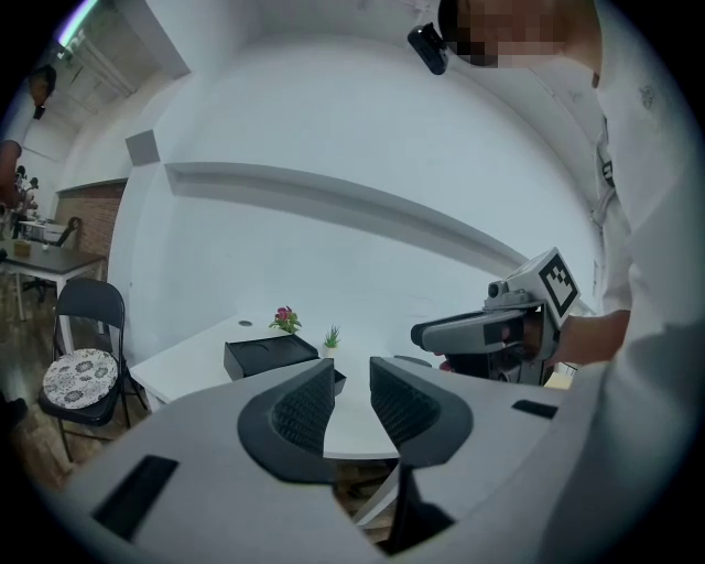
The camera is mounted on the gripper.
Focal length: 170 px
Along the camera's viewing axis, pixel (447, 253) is 88.2 centimetres out.
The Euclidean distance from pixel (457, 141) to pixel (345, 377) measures 123.0 centimetres.
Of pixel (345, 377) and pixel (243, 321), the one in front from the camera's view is pixel (345, 377).
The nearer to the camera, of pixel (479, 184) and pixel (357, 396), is pixel (357, 396).
